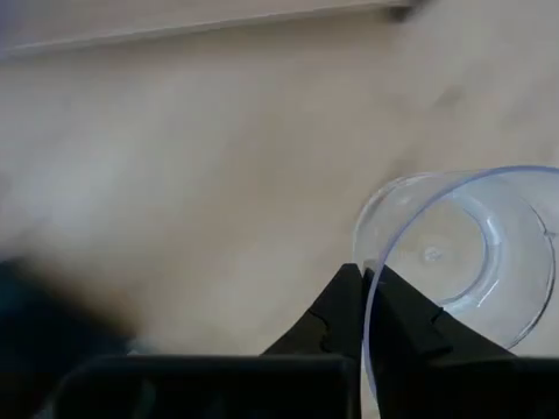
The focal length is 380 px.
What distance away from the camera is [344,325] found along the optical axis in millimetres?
67

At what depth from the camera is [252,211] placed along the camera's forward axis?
25.7 cm

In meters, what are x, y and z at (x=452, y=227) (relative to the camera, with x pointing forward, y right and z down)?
(0.147, 0.070, 0.007)

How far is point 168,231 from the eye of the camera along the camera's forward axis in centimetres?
25.8

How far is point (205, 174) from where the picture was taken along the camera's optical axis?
0.827 ft

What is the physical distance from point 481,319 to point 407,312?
8.4 centimetres

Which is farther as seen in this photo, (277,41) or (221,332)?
(221,332)

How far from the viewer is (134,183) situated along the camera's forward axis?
0.827 ft

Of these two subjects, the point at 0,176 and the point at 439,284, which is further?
the point at 0,176

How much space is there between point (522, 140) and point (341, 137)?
0.132m

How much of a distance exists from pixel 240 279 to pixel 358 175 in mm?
109

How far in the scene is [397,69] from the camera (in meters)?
0.243

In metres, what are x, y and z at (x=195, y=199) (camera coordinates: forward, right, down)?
(0.255, -0.055, -0.006)

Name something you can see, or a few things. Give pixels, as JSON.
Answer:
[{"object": "small clear glass", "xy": [488, 256]}]

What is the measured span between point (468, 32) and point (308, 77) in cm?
11.3

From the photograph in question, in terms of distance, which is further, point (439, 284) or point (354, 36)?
point (354, 36)

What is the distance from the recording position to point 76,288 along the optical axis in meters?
0.263

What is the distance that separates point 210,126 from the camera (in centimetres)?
24.7
